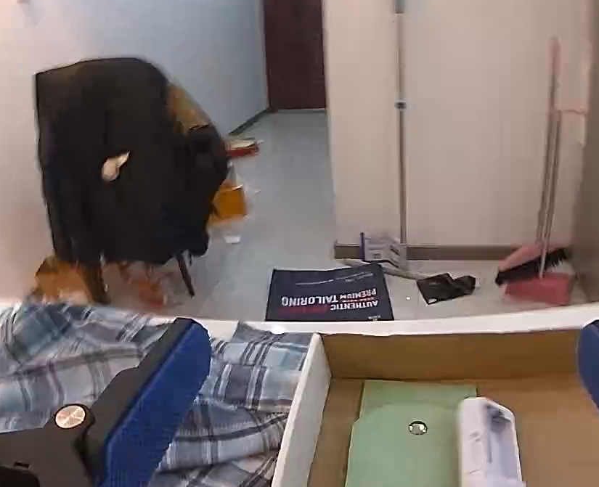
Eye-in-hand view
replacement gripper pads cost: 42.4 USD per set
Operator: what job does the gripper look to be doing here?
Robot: handling or folding a plaid shirt
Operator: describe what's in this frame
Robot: A gripper with blue-padded fingers is over a table with plaid fabric and an open box holding a green pouch and a white device, with a coat-draped chair and cleaning tools on the floor behind.
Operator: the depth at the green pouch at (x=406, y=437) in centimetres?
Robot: 22
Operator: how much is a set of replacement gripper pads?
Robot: 42.4 USD
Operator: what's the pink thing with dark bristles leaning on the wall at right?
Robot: a broom
